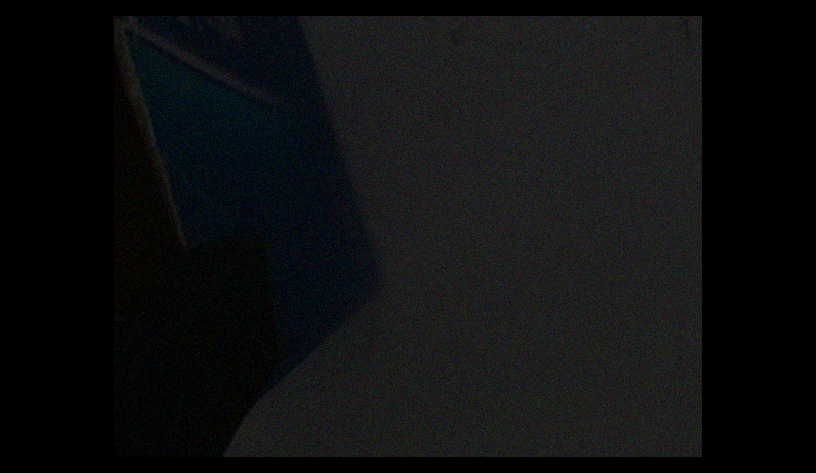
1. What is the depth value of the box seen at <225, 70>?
approximately 8.1 inches
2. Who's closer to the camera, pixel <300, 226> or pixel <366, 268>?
pixel <300, 226>
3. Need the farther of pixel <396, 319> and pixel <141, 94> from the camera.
pixel <396, 319>
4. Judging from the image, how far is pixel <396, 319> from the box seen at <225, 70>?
approximately 6.5 inches
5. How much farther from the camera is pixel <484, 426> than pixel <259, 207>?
approximately 4.7 inches
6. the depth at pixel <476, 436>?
approximately 12.8 inches
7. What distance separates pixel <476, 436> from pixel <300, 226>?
approximately 6.6 inches
